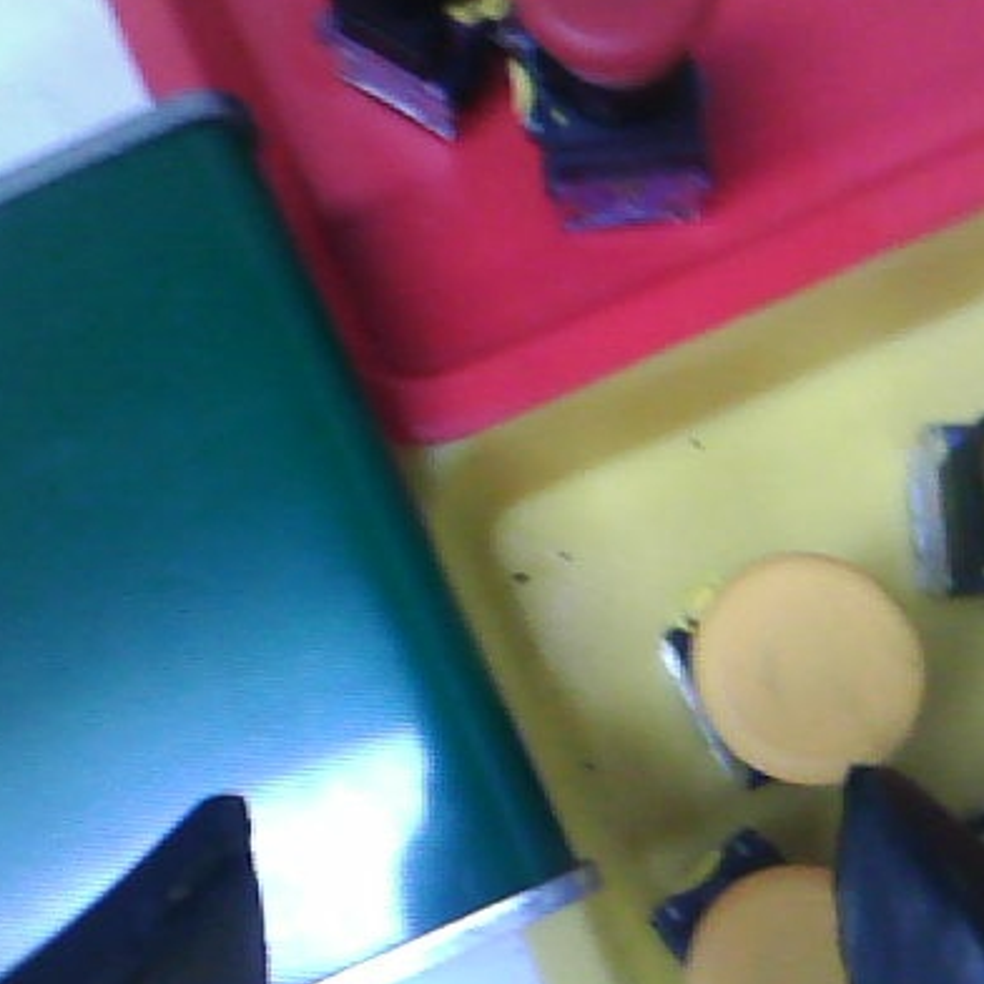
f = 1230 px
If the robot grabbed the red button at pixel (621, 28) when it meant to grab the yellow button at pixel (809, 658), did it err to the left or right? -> left
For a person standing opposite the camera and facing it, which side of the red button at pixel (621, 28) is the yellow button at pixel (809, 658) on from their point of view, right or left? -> left
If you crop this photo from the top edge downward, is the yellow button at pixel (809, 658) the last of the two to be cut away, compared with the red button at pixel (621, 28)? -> yes
